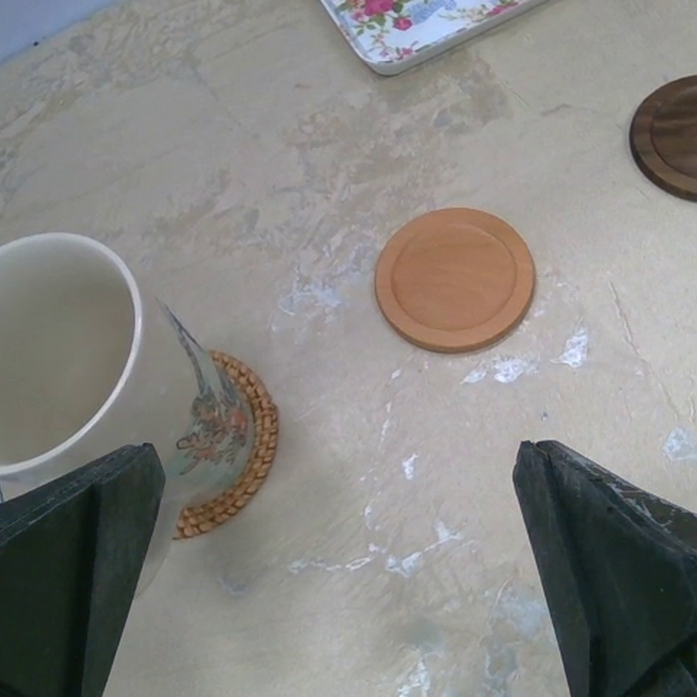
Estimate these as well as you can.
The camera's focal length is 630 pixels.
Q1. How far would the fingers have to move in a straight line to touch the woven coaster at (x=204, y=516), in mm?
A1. The separation between the fingertips and the woven coaster at (x=204, y=516) measures 208 millimeters.

